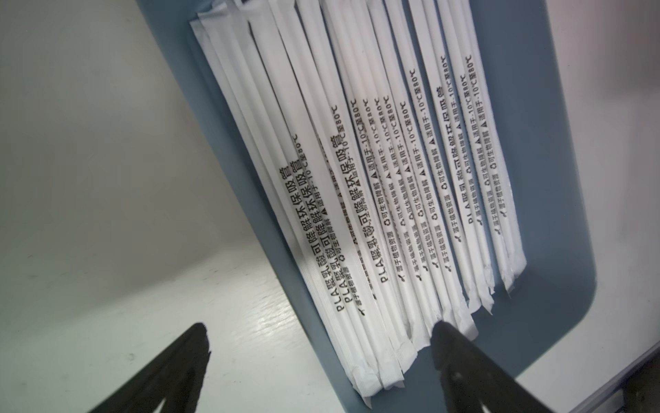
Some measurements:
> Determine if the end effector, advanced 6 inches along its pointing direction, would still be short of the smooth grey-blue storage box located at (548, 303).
No.
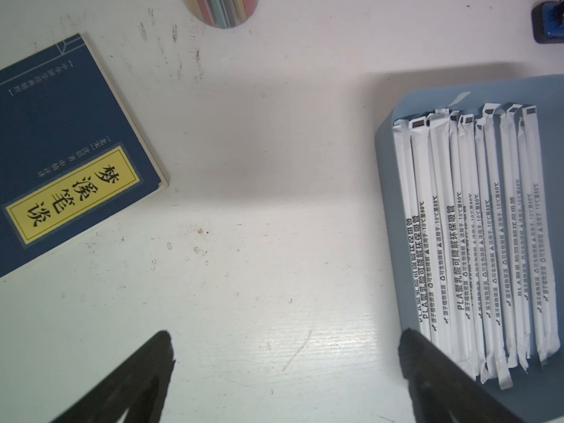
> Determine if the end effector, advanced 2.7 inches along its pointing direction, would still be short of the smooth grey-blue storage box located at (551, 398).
No.
